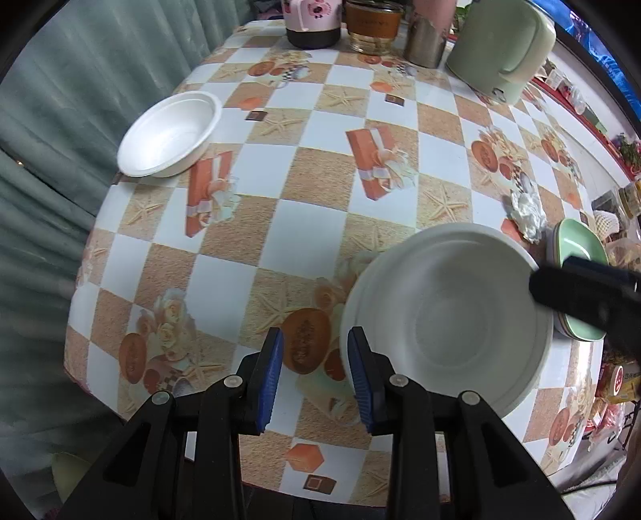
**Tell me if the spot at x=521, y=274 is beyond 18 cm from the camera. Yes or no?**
No

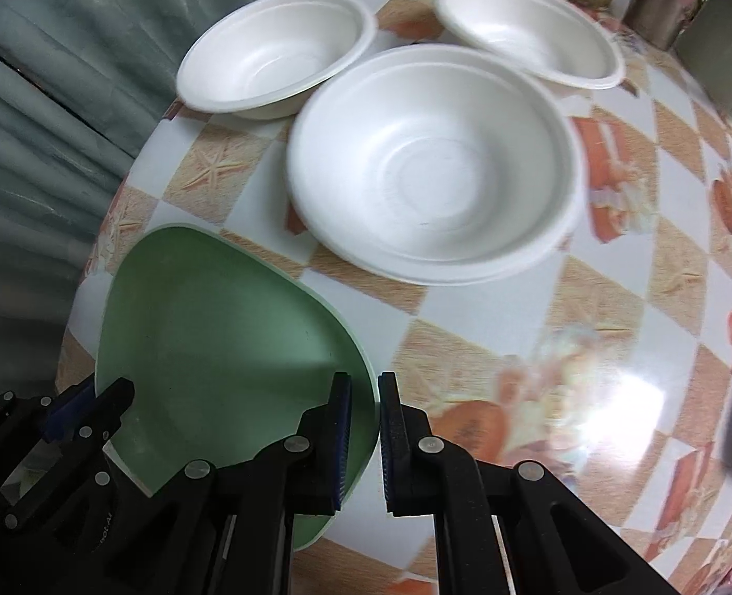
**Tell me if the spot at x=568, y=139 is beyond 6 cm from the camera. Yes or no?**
Yes

